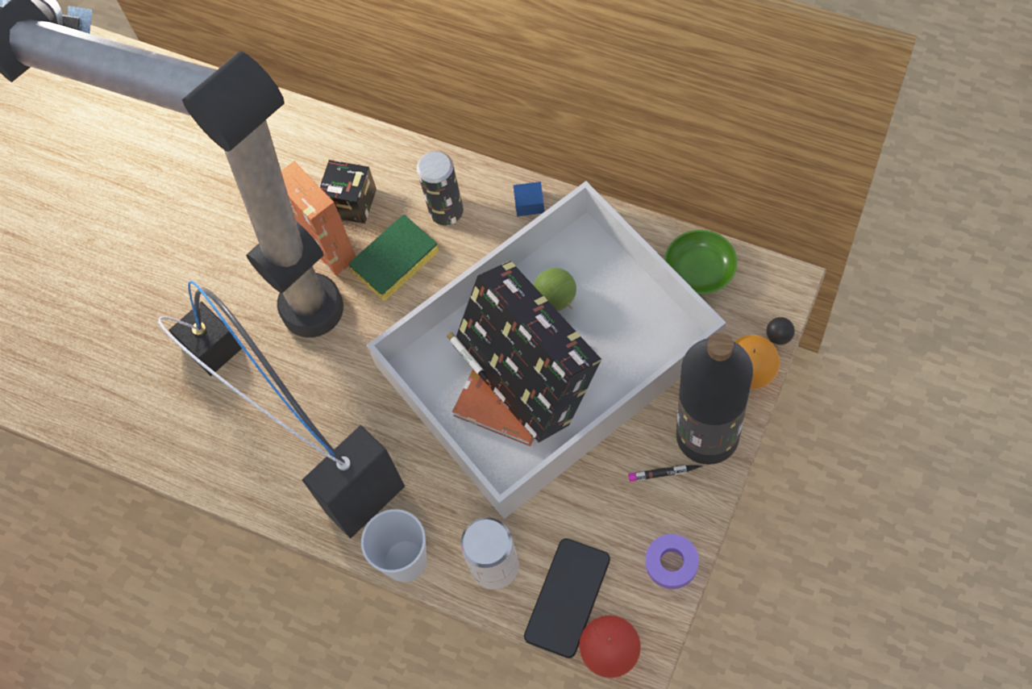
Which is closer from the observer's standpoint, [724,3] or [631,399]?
[631,399]

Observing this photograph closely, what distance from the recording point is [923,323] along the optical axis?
2875 millimetres

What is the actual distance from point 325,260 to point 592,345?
41.7 cm

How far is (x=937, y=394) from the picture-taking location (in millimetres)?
2808

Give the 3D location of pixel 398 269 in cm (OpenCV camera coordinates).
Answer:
(-17.3, -11.1, 198.4)

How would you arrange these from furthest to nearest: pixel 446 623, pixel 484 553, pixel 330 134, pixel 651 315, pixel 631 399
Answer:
pixel 446 623
pixel 330 134
pixel 651 315
pixel 631 399
pixel 484 553

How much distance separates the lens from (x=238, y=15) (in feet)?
8.544

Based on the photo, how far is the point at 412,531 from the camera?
1798 mm

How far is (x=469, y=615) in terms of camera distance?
179.4cm

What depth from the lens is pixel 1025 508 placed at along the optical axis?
2.696m

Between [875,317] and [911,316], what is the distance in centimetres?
7.5

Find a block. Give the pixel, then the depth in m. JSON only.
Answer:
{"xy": [528, 198], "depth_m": 2.010}

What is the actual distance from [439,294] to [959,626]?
134.8cm

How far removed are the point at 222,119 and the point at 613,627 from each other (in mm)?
796

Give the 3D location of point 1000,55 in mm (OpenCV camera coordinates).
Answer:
(1127, -672, 3130)

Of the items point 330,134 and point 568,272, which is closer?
point 568,272

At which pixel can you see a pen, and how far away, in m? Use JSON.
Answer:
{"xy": [467, 355], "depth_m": 1.891}

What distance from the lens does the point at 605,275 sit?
1.979 metres

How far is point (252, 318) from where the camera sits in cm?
200.0
